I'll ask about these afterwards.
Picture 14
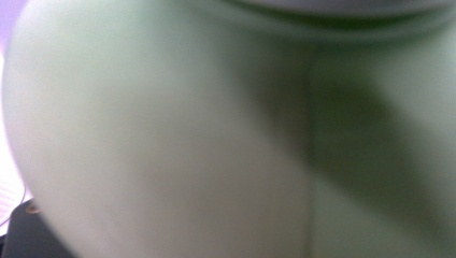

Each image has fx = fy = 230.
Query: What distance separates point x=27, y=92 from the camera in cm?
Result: 25.9 cm.
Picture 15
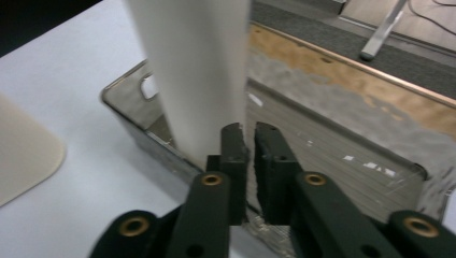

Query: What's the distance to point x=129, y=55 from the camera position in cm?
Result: 32.5 cm.
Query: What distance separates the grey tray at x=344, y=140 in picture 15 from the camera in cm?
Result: 24.3 cm.
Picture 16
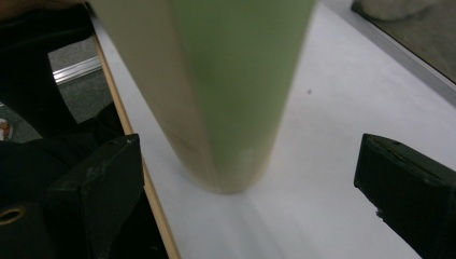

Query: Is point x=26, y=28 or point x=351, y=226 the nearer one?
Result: Point x=351, y=226.
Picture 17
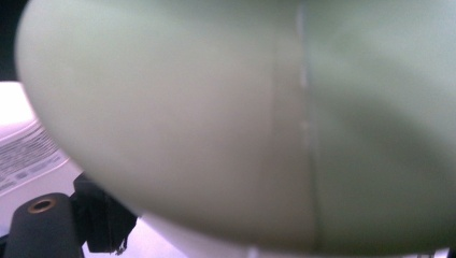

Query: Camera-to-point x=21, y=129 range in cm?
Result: 16.5 cm.
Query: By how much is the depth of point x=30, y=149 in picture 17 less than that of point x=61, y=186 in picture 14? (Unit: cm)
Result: 2.8 cm.
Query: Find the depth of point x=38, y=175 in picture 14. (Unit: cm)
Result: 21.0 cm.
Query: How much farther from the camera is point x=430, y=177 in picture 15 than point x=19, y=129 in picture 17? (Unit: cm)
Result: 4.9 cm.
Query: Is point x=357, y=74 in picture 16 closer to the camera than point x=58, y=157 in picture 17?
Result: No.
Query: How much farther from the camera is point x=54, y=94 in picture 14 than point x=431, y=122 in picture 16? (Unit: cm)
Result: 4.0 cm.
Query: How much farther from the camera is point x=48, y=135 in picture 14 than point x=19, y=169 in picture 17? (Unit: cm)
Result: 5.0 cm.
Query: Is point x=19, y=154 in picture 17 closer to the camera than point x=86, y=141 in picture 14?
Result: Yes.
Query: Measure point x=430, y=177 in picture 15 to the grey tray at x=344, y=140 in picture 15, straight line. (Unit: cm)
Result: 7.8 cm.
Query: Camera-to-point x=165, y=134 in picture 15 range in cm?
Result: 24.7 cm.
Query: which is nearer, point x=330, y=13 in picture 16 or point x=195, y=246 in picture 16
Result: Point x=195, y=246 in picture 16.
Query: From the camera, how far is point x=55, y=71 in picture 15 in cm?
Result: 31.0 cm.
